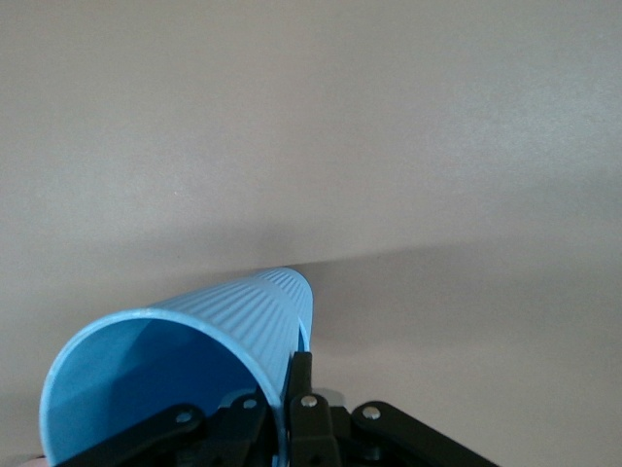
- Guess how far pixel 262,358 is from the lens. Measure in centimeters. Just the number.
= 12.0
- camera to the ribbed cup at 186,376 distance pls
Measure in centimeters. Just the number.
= 19.3
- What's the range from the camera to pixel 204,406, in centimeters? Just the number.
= 19.2
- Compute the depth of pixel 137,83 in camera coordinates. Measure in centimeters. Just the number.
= 32.4
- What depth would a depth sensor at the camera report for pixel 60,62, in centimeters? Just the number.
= 33.1
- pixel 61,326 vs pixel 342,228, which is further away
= pixel 61,326
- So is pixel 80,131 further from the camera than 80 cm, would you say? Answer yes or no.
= no
